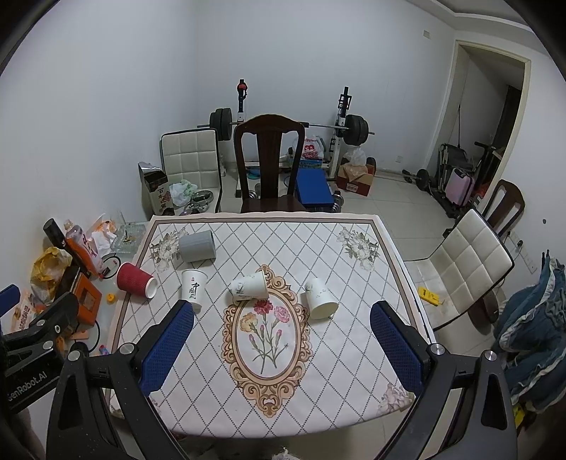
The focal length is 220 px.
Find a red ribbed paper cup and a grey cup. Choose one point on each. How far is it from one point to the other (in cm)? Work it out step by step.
Red ribbed paper cup: at (132, 280), depth: about 49.5 cm
Grey cup: at (197, 246), depth: about 59.2 cm
Offset across the image: about 19.5 cm
Depth offset = 59.2 - 49.5 = 9.7 cm
Distance = sqrt(offset across the image^2 + depth offset^2) = sqrt(19.5^2 + 9.7^2) = 21.8 cm
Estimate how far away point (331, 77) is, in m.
1.745
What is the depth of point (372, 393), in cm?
39.1
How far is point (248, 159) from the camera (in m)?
2.394
